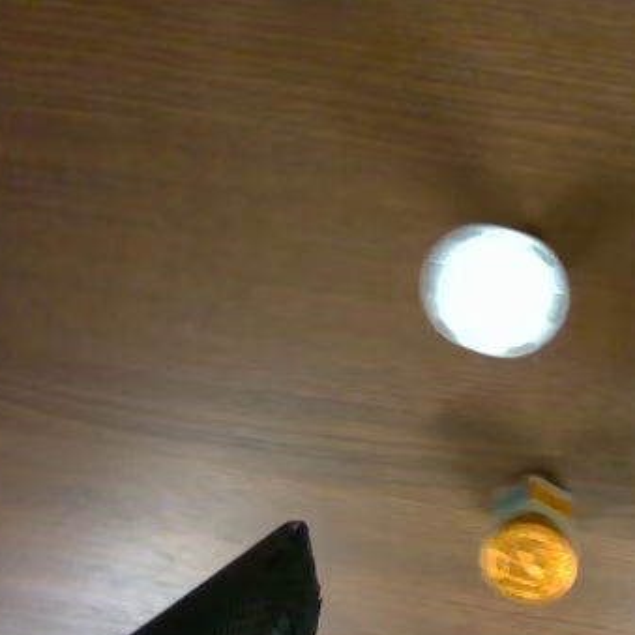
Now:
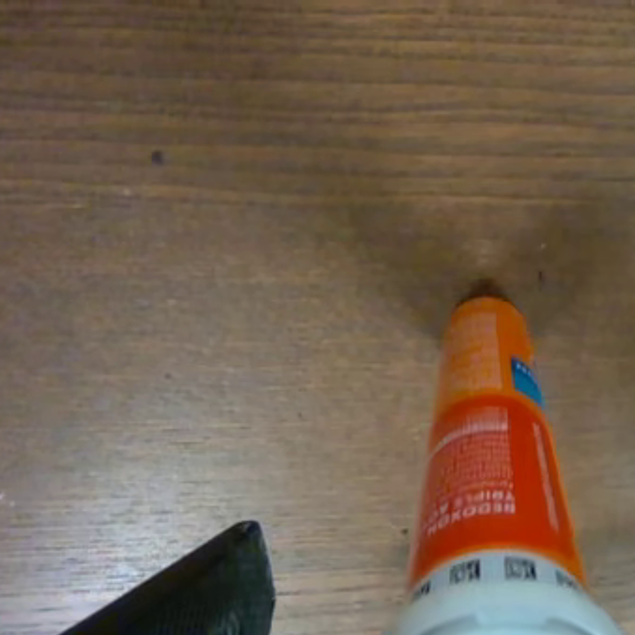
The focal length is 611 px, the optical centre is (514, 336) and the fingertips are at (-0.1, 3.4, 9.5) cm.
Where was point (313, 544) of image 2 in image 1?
[369, 400]
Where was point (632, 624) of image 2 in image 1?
[600, 521]
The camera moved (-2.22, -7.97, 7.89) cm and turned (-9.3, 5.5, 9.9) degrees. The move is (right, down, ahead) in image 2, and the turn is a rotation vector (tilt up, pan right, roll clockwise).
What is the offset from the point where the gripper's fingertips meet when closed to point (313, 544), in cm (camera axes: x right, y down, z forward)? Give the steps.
Same point in image 1: (369, 400)
Lens distortion: small
With the camera's turn undone = (369, 400) rotated by (9.3, -5.5, -9.9) degrees = (312, 331)
Shift in y = 331 - 544 = -213 px
Pixels from centre = 331 - 336 = -5 px
Depth = (focal length * move down - pixels from centre * move ahead) / shift = (611 * (-7.97) - (-5) * 7.89) / (-213) = (-4869.67 - (-39.45)) / (-213) = -4830.22 / (-213) = 22.7 cm
Right of the camera = (x - centre x) * depth / focal length = (313 - 514) * 22.7 / 611 = -7.5 cm
Down from the camera = (y - centre y) * depth / focal length = (544 - 336) * 22.7 / 611 = 7.7 cm
Offset = (right, down, depth) - fingertips = (-7.5, 7.7, 22.7) - (-0.1, 3.4, 9.5) = (-7.4, 4.3, 13.2) cm
Between the fingers? no
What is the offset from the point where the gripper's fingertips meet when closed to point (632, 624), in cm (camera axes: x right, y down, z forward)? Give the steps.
Same point in image 1: (600, 521)
Lens distortion: small
With the camera's turn undone = (600, 521) rotated by (9.3, -5.5, -9.9) degrees = (560, 404)
Shift in y = 404 - 624 = -220 px
Pixels from centre = 404 - 336 = 68 px
Depth = (focal length * move down - pixels from centre * move ahead) / shift = (611 * (-7.97) - 68 * 7.89) / (-220) = (-4869.67 - 536.52) / (-220) = -5406.19 / (-220) = 24.6 cm
Right of the camera = (x - centre x) * depth / focal length = (632 - 514) * 24.6 / 611 = 4.8 cm
Down from the camera = (y - centre y) * depth / focal length = (624 - 336) * 24.6 / 611 = 11.6 cm
Offset = (right, down, depth) - fingertips = (4.8, 11.6, 24.6) - (-0.1, 3.4, 9.5) = (4.9, 8.2, 15.1) cm
Between the fingers? no
